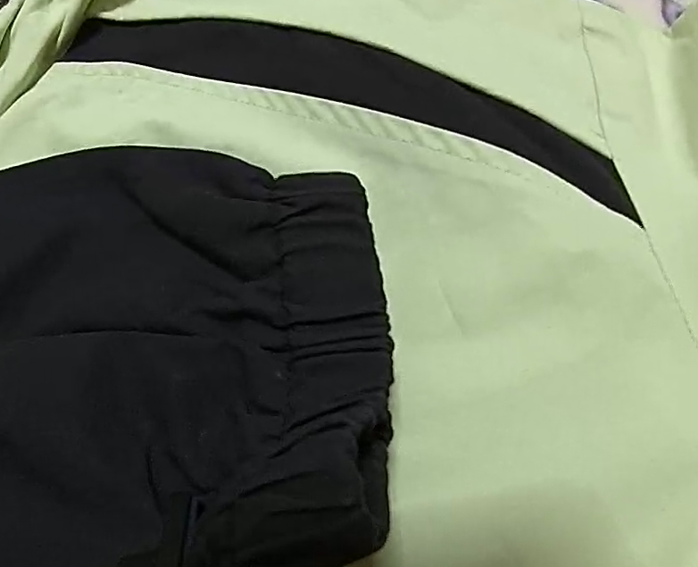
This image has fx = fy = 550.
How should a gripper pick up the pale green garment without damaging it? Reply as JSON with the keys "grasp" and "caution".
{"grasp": "pinch a loose fold of the fabric and lift slowly", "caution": "avoid pulling hard on the seams"}
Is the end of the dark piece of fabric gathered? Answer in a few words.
Yes, it is gathered.
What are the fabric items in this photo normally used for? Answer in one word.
Wearing
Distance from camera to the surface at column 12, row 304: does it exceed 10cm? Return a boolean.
True
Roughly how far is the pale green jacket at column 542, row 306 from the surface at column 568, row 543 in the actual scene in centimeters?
They're about 5.4cm apart.
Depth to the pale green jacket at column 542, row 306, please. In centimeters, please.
Close to 12.6cm.
